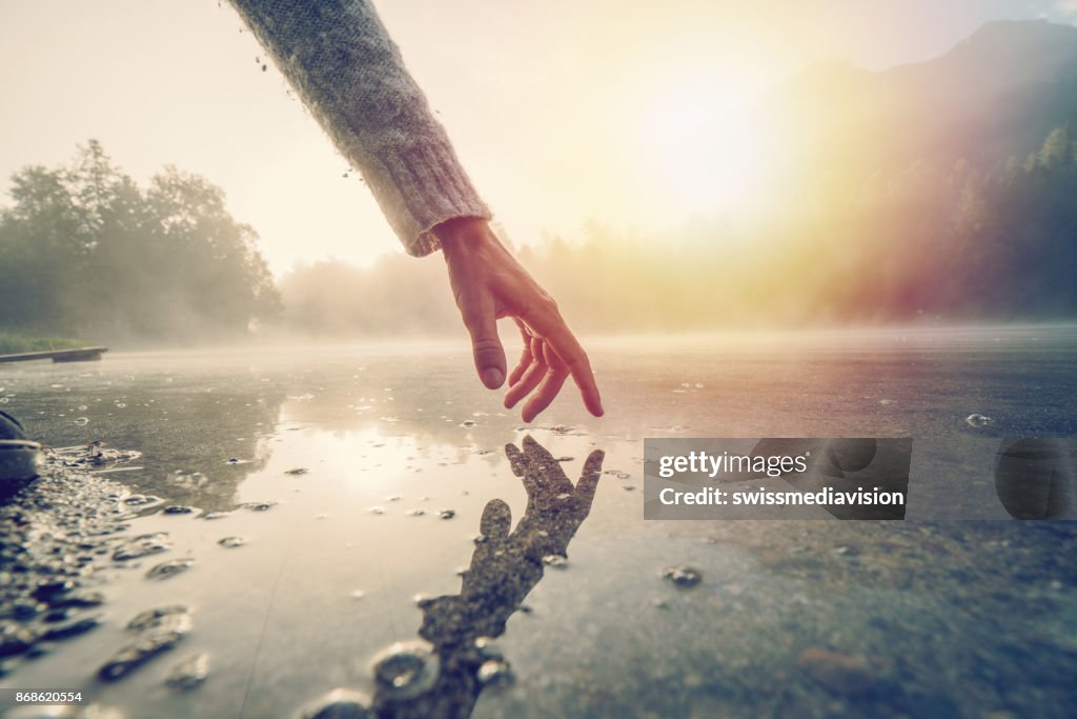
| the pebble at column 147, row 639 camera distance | 0.306 meters. |
